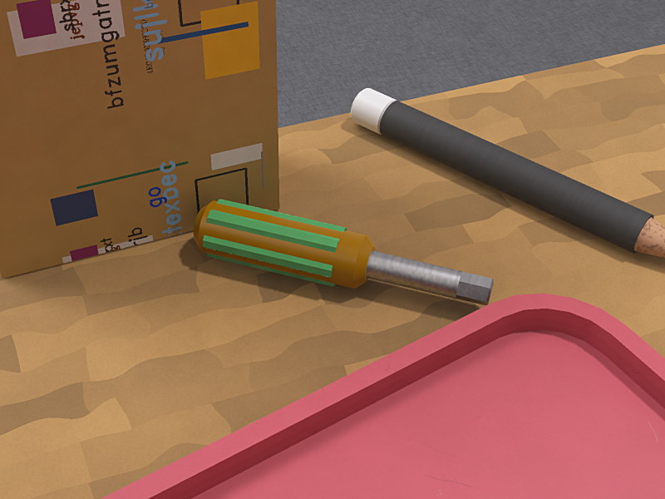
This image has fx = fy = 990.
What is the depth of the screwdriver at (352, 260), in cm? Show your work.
True span ~ 9.6 cm
Edges: (194, 222), (490, 293)
Span in the image = sqrt((490 - 194)**2 + (293 - 222)**2) = 304 px
Distance from the camera = focal length * true span / span in the image = 990 * 9.6 / 304 = 31.3 cm
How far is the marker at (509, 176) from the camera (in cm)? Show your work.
True span ~ 1.4 cm
Edges: (503, 191), (519, 155)
Span in the image = sqrt((519 - 503)**2 + (191 - 155)**2) = 39 px
Distance from the camera = focal length * true span / span in the image = 990 * 1.4 / 39 = 35.5 cm
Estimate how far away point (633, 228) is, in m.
0.324
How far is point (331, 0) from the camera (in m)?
2.026
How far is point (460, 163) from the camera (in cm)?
35.4
